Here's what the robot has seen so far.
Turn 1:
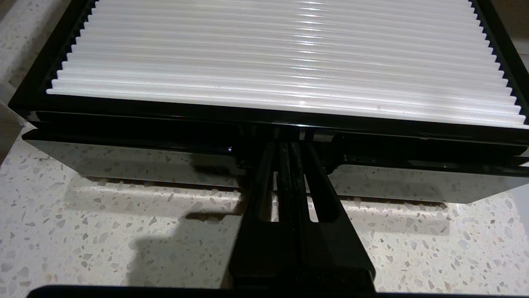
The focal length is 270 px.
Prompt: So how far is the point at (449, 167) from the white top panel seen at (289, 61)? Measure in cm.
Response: 8.4 centimeters.

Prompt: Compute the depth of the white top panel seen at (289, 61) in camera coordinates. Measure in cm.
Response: 12.0 centimeters.

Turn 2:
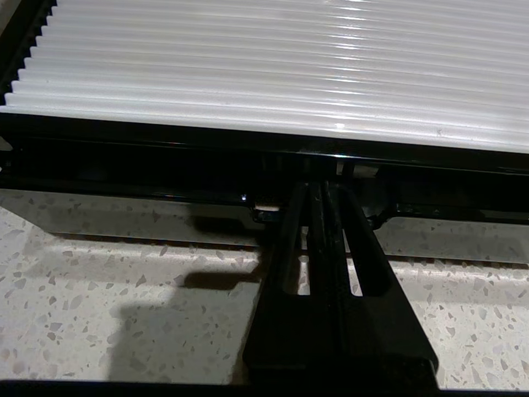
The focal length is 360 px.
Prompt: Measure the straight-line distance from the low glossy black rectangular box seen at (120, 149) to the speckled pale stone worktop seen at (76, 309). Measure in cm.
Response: 8.0 centimeters.

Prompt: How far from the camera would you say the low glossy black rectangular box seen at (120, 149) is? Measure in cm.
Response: 11.0 centimeters.

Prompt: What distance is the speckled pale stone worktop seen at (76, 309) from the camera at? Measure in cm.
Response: 15.2 centimeters.

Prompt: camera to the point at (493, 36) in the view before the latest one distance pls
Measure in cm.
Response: 13.7 centimeters.

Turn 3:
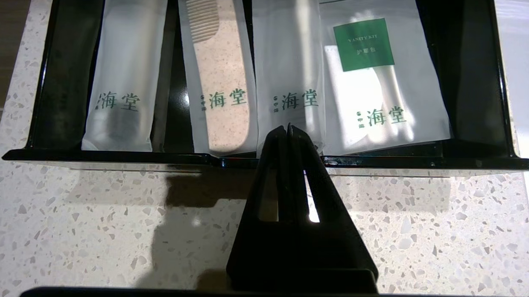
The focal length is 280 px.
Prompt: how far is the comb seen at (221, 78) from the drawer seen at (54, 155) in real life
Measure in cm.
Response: 8.5 centimeters.

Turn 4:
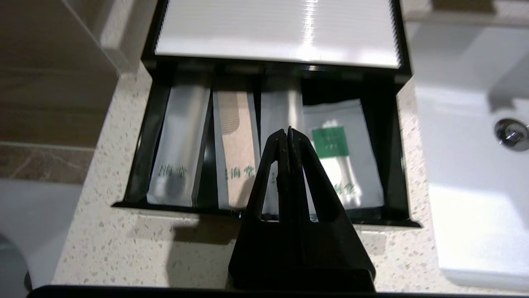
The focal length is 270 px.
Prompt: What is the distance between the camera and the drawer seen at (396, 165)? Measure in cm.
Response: 20.9 centimeters.

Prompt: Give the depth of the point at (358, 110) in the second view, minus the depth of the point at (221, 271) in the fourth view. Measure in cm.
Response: -10.9 centimeters.

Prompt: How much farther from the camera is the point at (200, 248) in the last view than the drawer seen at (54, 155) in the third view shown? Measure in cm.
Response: 10.9 centimeters.

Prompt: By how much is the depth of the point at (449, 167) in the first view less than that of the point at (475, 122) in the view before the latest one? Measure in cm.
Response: 2.0 centimeters.

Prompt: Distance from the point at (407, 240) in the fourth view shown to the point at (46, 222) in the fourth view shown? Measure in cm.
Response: 54.2 centimeters.

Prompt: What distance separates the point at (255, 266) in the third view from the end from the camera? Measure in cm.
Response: 15.9 centimeters.

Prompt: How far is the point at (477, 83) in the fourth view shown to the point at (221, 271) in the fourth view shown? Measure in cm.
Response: 48.3 centimeters.

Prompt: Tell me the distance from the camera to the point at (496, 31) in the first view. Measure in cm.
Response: 13.8 centimeters.

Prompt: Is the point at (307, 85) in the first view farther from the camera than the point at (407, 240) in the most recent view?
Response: No.

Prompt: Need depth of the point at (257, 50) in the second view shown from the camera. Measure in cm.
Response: 12.4 centimeters.

